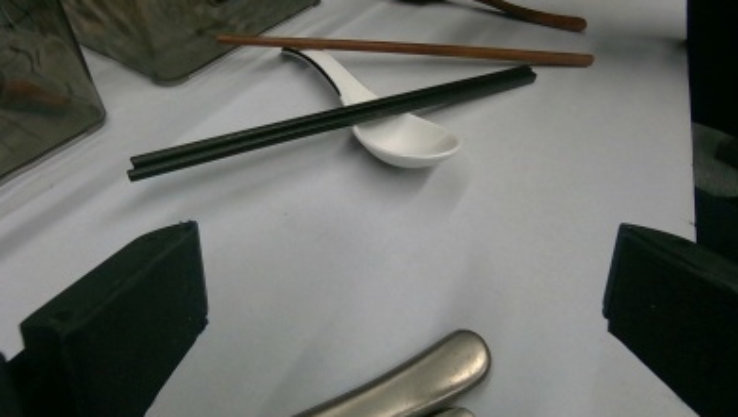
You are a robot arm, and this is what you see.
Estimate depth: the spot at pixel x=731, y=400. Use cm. 6.2
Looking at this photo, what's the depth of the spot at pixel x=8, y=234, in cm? 14.8
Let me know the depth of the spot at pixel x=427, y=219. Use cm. 17.9
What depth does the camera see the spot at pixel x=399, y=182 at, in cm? 19.2
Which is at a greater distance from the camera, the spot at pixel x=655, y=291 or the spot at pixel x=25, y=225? spot at pixel x=25, y=225
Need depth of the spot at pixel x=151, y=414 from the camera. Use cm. 11.7
